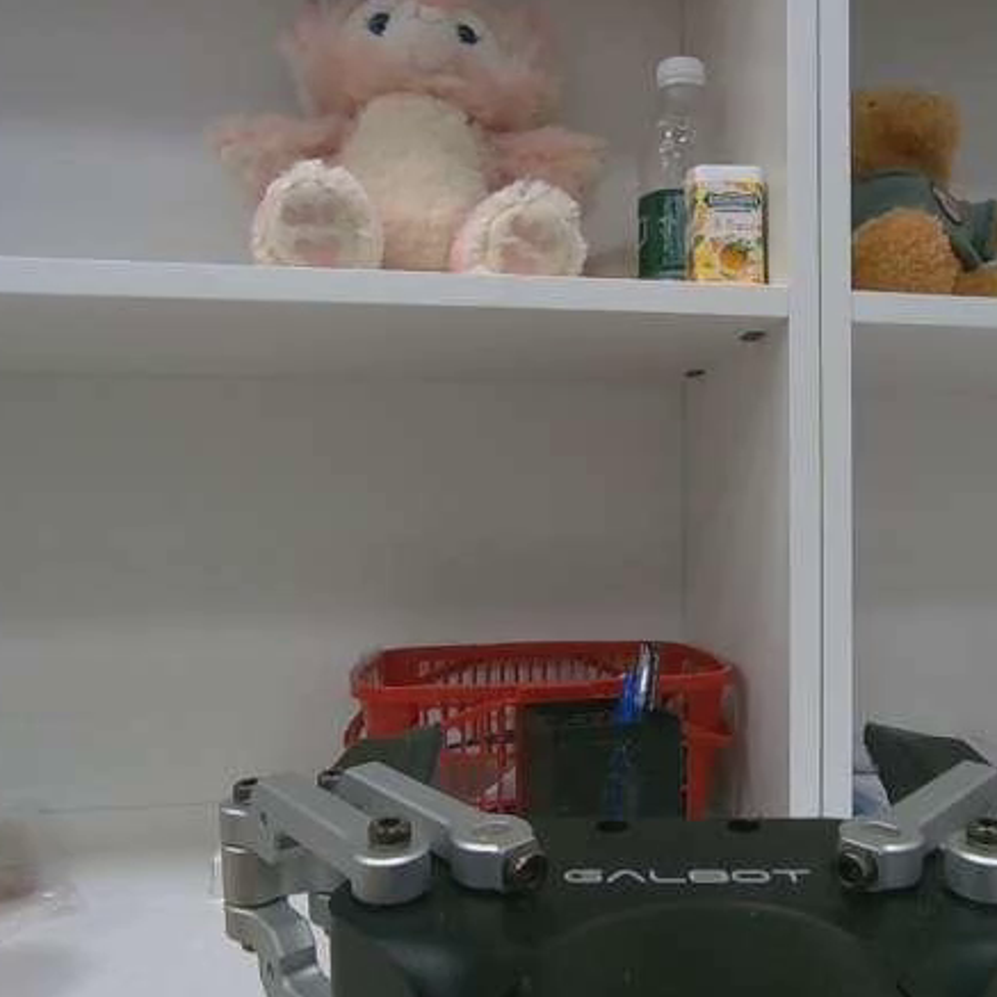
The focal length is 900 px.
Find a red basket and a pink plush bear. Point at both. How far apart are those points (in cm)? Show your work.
Red basket: pixel (468, 690), depth ≈ 52.7 cm
Pink plush bear: pixel (427, 163), depth ≈ 56.2 cm
Offset across the image ≈ 32.8 cm
Depth offset = 56.2 − 52.7 = 3.5 cm
Total distance = √(offset across the image² + depth offset²) = √(32.8² + 3.5²) = 33.0 cm
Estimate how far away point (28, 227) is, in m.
0.65
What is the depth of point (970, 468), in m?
0.79
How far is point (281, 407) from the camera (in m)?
0.68
